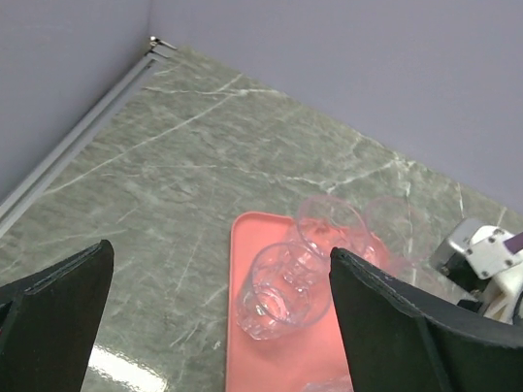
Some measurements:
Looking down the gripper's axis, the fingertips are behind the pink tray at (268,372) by 4.0 cm.
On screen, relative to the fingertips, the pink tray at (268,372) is lower.
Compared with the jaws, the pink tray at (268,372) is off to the right.
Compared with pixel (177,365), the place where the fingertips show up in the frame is higher.
